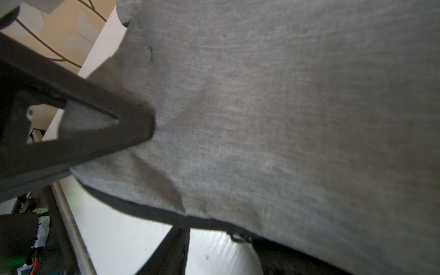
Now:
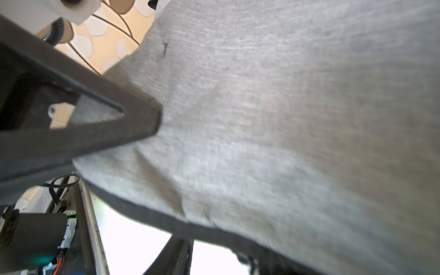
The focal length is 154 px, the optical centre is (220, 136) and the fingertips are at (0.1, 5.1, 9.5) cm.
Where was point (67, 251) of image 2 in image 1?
[43, 250]
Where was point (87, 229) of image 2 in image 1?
[63, 225]
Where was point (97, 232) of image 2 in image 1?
[75, 227]
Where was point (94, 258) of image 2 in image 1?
[75, 254]
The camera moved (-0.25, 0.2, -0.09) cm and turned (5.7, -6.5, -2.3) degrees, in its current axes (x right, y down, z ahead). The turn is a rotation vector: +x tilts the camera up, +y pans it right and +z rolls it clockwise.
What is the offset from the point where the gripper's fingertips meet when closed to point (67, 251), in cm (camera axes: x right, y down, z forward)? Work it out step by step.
In image 1: (43, 250)
Lens distortion: small
With the camera's turn undone = (43, 250) rotated by (-5.7, 6.5, 2.3) degrees = (64, 253)
Disparity in x = 64 - 67 = -3 px, too small to triangulate
Depth: about 21.8 cm
Right of the camera: about -21.6 cm
Down from the camera: about 15.2 cm
From the fingertips = (right, down, depth) - fingertips = (-21.6, 15.2, 21.8) - (0.1, 5.1, 9.5) = (-21.7, 10.1, 12.3) cm
Between the fingers? no
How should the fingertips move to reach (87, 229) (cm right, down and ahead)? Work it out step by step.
In image 1: (63, 225)
Lens distortion: small
With the camera's turn undone = (63, 225) rotated by (-5.7, 6.5, 2.3) degrees = (84, 230)
Disparity in x = 84 - 87 = -3 px, too small to triangulate
Depth: about 22.8 cm
Right of the camera: about -19.7 cm
Down from the camera: about 12.8 cm
From the fingertips = (right, down, depth) - fingertips = (-19.7, 12.8, 22.8) - (0.1, 5.1, 9.5) = (-19.8, 7.7, 13.3) cm
Between the fingers? no
